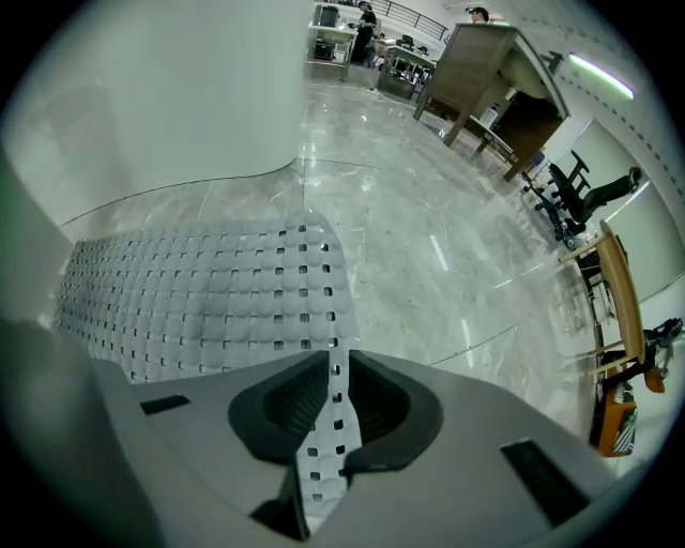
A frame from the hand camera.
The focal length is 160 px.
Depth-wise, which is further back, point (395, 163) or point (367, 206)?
That's point (395, 163).

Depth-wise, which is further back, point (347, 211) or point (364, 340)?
That's point (347, 211).

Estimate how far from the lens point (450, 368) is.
Maybe 6.7 inches.

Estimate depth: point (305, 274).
It's 7.3 inches away.

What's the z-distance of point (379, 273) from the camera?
Roughly 8.3 inches.

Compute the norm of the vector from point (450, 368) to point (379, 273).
Straight line: 6.4 inches.

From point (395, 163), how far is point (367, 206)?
Estimated: 8.8 inches.

